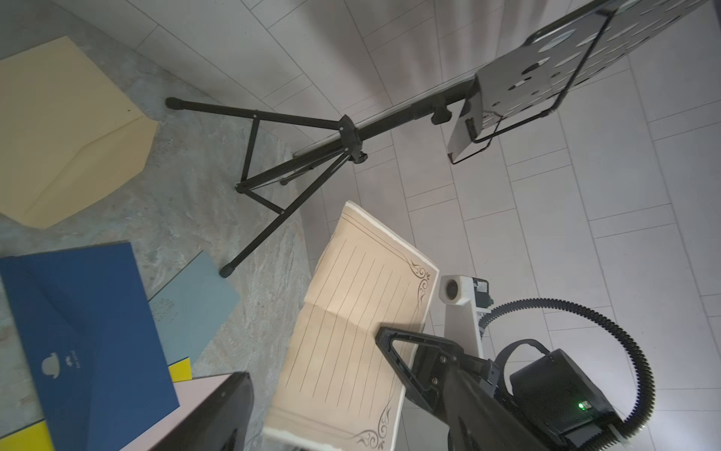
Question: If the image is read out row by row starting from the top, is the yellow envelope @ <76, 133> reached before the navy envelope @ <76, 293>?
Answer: Yes.

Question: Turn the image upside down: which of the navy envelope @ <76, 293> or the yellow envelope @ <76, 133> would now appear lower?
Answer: The yellow envelope.

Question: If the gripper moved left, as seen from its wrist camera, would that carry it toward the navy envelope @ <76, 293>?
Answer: Yes.

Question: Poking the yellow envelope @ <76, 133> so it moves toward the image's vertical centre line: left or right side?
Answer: Left.

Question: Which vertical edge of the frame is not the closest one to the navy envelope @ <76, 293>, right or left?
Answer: Right.

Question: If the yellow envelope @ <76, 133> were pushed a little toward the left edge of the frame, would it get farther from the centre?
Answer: Yes.

